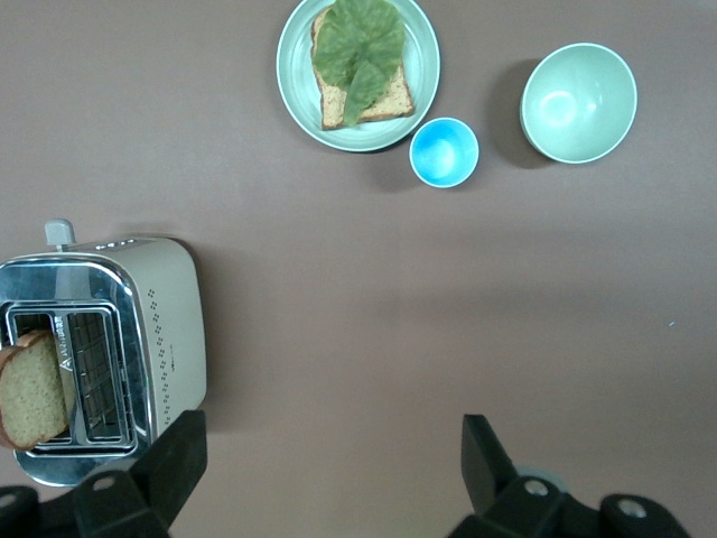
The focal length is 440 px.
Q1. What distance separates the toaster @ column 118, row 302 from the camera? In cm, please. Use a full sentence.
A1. The toaster @ column 118, row 302 has a depth from the camera of 42.0cm.

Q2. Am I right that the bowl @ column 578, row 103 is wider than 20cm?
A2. no

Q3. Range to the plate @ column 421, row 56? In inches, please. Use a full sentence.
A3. The z-distance from the camera to the plate @ column 421, row 56 is 21.1in.

